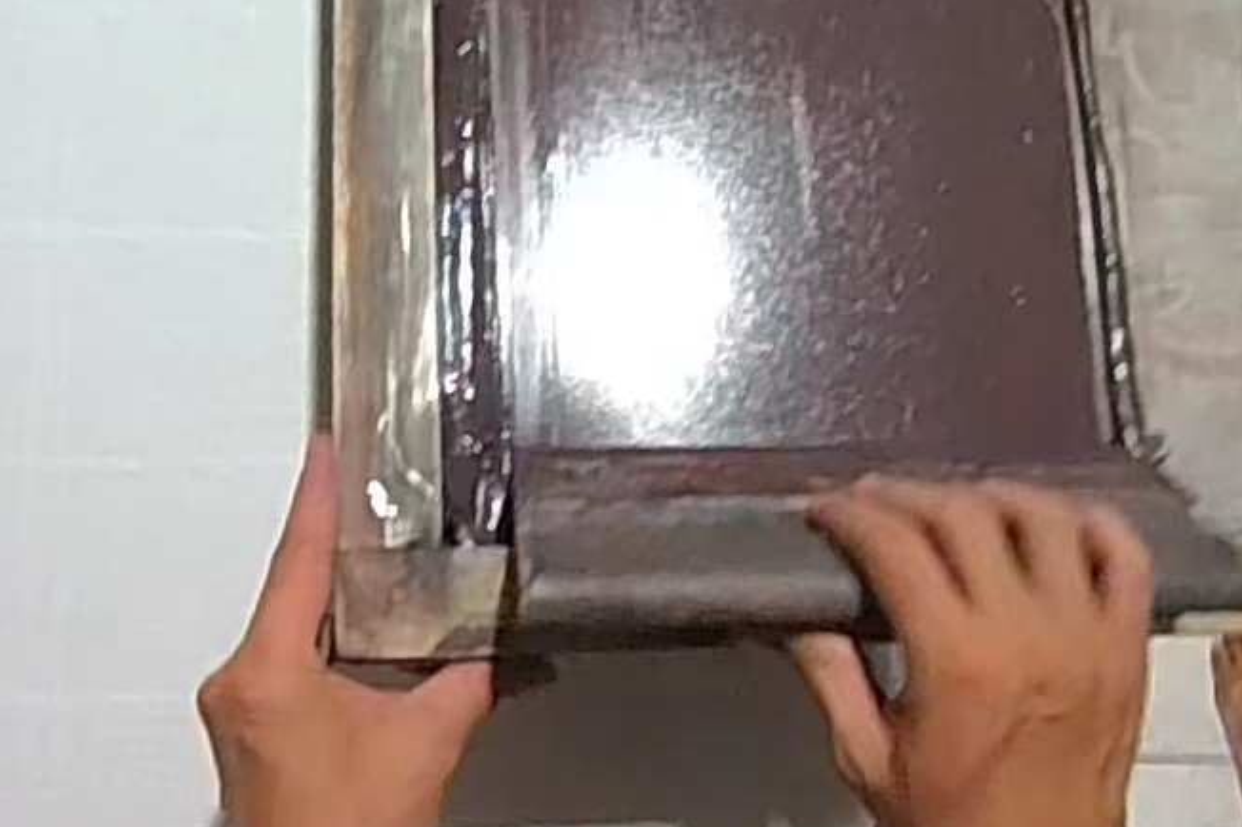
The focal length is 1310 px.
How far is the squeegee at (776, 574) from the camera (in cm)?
46.3
